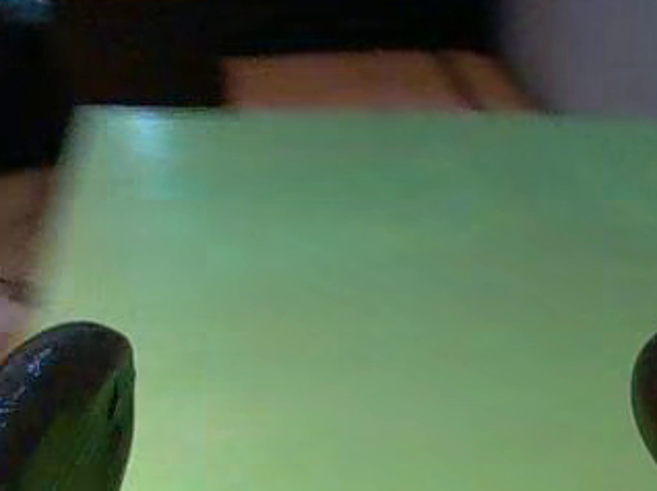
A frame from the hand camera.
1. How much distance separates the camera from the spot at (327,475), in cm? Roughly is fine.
Roughly 33 cm.
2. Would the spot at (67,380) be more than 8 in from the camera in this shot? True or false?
False.
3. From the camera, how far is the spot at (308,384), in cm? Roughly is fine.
Roughly 38 cm.
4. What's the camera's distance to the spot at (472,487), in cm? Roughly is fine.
Roughly 33 cm.
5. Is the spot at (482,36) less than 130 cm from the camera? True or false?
True.
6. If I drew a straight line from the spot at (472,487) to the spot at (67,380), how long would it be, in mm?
Roughly 273 mm.
